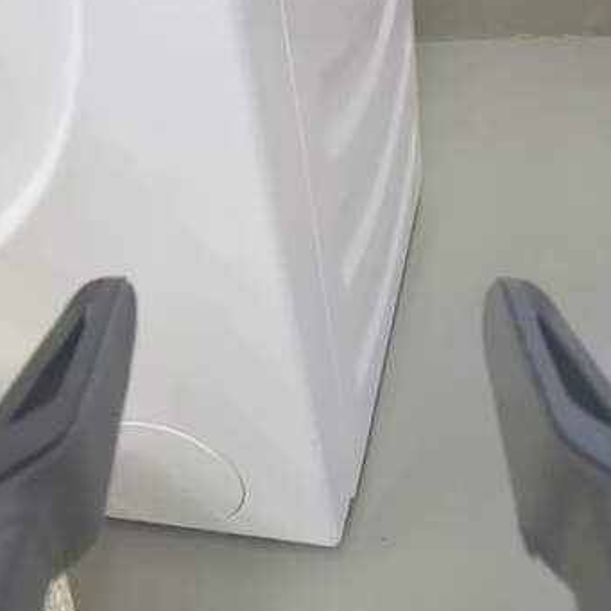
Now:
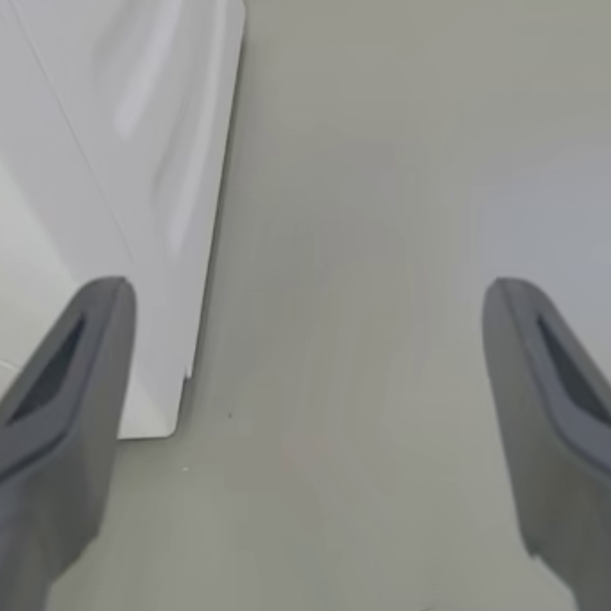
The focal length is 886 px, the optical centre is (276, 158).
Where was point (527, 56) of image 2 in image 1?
out of view
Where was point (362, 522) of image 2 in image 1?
out of view
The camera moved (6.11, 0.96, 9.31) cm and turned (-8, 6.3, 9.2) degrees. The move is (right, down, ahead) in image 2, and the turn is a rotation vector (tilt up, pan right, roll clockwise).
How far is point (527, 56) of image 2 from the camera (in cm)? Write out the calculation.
Match in image 1: out of view, so can't triangulate
Depth by eye ≈ 64.7 cm
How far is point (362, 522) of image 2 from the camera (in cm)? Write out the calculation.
Match in image 1: out of view, so can't triangulate
Depth by eye ≈ 41.8 cm
